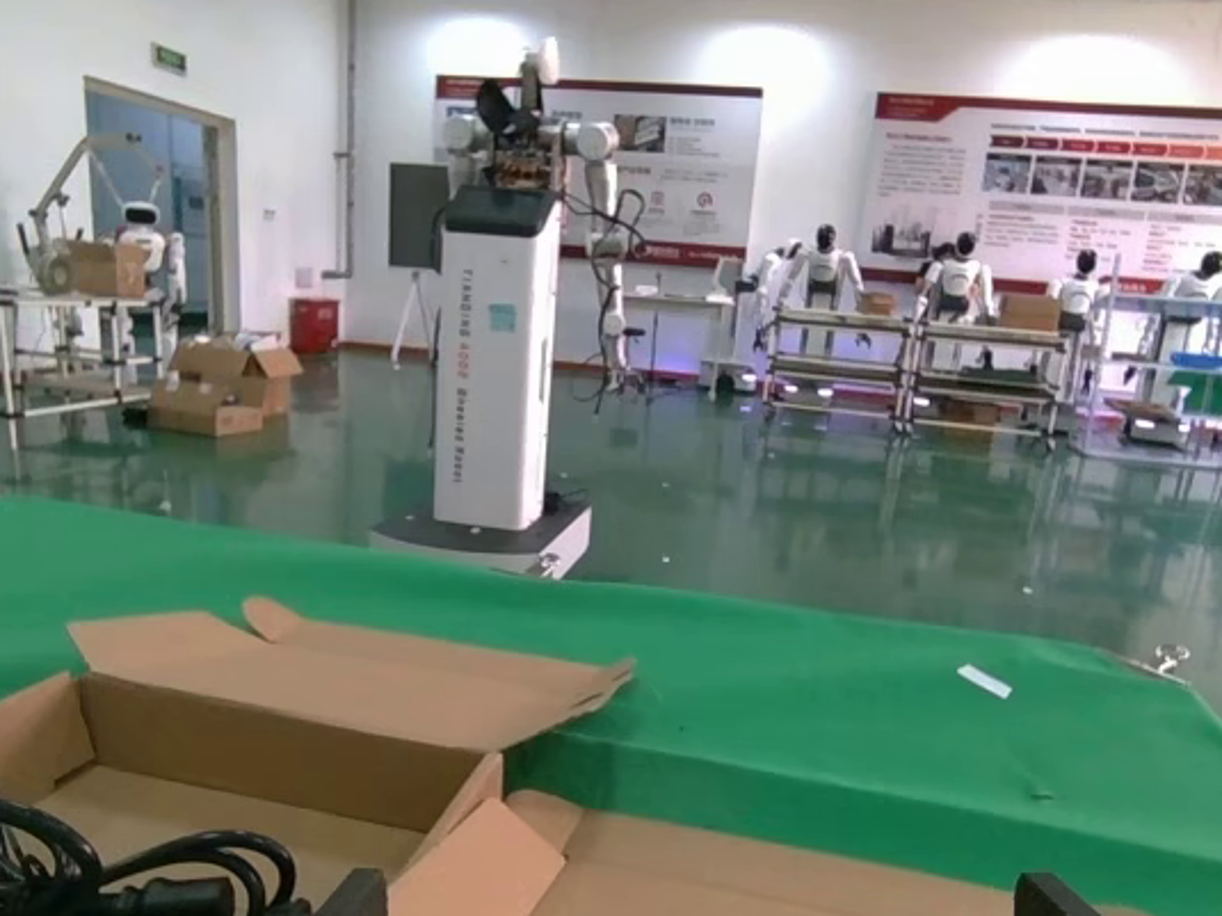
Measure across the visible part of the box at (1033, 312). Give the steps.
True span ≈ 34.8 cm
Opposite edges: (1001, 310), (1058, 315)
Span in the image = √((1058 - 1001)² + (315 - 310)²) = 57 px
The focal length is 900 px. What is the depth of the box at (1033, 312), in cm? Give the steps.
Depth = focal length × true span / span in the image = 900 × 34.8 / 57 = 549.5 cm
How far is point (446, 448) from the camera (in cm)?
259.6
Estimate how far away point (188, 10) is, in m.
5.557
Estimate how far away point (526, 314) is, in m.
2.461
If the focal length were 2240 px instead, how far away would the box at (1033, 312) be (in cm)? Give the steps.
Depth = focal length × true span / span in the image = 2240 × 34.8 / 57 = 1367.6 cm
